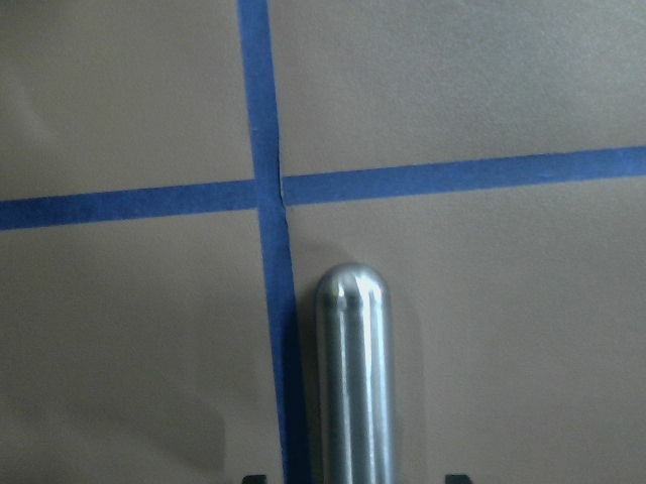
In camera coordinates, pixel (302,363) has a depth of 6.3in.
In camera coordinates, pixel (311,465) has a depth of 6.4in.
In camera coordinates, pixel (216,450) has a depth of 6.4in.
